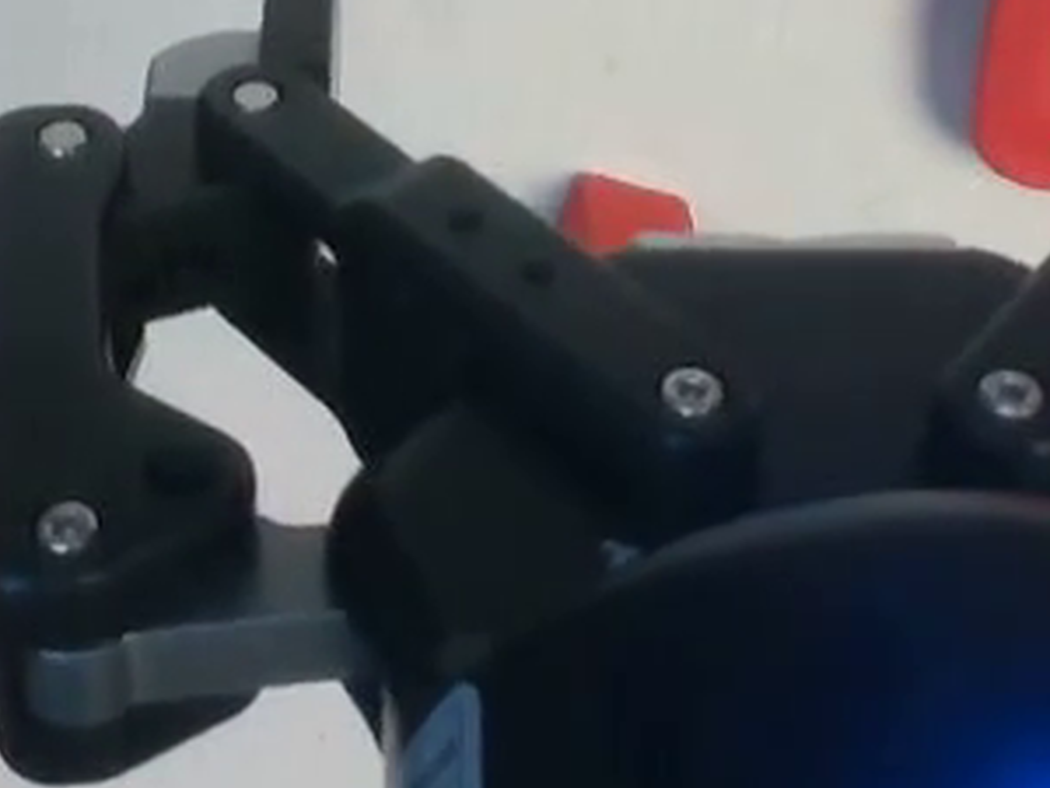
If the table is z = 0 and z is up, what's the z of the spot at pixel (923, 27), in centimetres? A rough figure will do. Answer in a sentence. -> Relative to the table, the height of the spot at pixel (923, 27) is 0 cm.
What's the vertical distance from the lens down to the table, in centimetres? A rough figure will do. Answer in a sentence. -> The lens's height over the table is 40 cm.
